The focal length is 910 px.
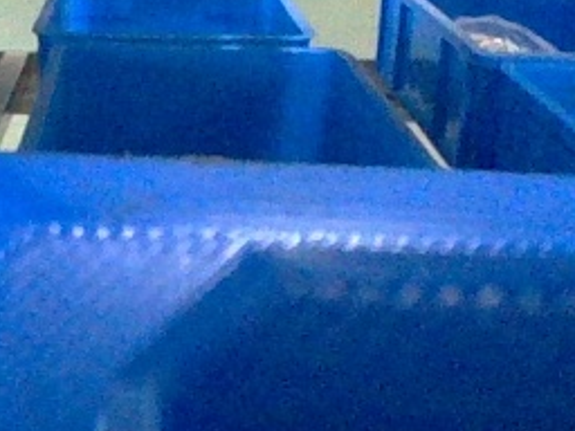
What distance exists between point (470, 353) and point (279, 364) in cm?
2.7

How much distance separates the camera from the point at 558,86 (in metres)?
1.01

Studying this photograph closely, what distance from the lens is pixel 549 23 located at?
58.83 inches

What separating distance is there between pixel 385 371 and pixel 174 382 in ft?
0.10

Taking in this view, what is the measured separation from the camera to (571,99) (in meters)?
1.02

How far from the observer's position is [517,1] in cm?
146.9

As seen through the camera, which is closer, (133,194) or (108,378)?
(108,378)

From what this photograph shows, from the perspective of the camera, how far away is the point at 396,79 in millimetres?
1358

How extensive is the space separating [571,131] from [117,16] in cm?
77.4

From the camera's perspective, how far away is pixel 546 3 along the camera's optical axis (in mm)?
1480

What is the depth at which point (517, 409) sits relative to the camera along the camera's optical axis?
0.429ft

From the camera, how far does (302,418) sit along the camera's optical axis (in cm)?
12.7

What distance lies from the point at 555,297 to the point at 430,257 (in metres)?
0.02

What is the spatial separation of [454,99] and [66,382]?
1024mm

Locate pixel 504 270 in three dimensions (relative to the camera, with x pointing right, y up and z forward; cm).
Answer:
(3.1, -0.8, 14.2)

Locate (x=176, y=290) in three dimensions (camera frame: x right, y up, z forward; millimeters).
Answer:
(-17, -11, 136)

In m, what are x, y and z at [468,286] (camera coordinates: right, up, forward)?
(0.026, -0.010, 0.138)

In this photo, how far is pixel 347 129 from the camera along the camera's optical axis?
95.0 cm

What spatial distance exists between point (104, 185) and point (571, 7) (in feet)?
4.78

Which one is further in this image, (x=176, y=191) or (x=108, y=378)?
(x=176, y=191)
